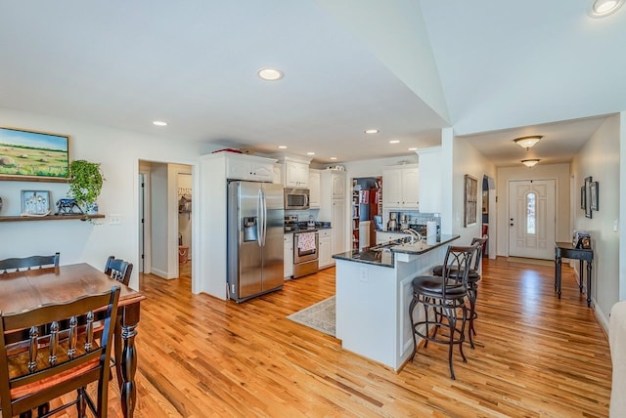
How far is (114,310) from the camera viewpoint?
1479 millimetres

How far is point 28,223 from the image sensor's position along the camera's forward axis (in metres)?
3.03

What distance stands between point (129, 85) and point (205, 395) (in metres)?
2.45

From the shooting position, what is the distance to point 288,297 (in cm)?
437

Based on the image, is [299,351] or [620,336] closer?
[620,336]

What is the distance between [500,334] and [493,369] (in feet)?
2.68

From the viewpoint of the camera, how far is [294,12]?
1452 mm

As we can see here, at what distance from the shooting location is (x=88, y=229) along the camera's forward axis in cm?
345

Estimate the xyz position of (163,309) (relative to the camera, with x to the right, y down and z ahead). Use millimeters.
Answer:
(-1948, 1309, 3848)

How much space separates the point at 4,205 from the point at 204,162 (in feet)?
7.31

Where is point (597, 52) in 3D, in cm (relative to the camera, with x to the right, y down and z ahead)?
(253, -140, 262)

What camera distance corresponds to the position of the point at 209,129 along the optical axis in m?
3.72

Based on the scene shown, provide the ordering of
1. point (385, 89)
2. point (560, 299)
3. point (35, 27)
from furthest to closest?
point (560, 299), point (385, 89), point (35, 27)

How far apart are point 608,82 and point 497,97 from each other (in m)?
0.89

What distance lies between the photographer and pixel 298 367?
2.51m

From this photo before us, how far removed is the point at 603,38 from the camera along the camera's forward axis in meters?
2.52

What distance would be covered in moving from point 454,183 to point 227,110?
9.38 feet

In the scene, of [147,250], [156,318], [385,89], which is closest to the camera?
[385,89]

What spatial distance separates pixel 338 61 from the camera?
1.92m

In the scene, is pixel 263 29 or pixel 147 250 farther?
pixel 147 250

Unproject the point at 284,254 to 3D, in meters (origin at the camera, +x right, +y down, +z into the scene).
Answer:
(-0.50, 0.78, 5.07)

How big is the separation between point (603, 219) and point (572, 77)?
1735 mm
